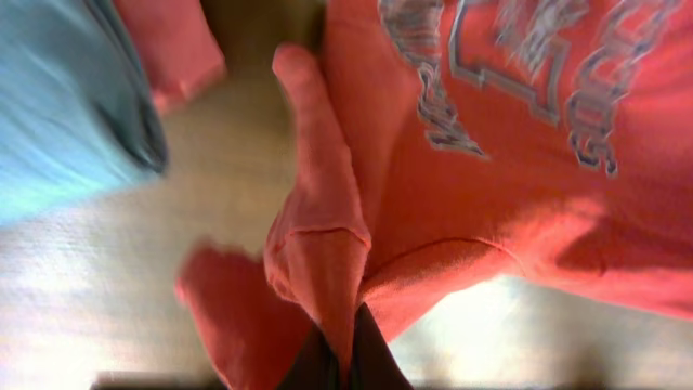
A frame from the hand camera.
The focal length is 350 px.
Please tell me the depth of pixel (559, 64) as seen from the camera. (in mm) Return JSON.
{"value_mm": 254}
Please tell me the depth of pixel (492, 27) as seen from the camera. (in mm) Return JSON.
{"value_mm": 237}
Please tell me the depth of pixel (48, 143) as seen from the camera. (in mm) Return JSON.
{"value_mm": 153}
Please tell me the depth of pixel (211, 76) as seen from the camera. (in mm) Return JSON.
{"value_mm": 240}
Please tell me the depth of pixel (620, 176) as seen from the camera. (in mm) Return JSON.
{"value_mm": 280}
Please tell me the depth of pixel (280, 164) as seen from the camera. (in mm) Return JSON.
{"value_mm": 278}
depth from camera for pixel (209, 371)
(in mm) Return JSON.
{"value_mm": 381}
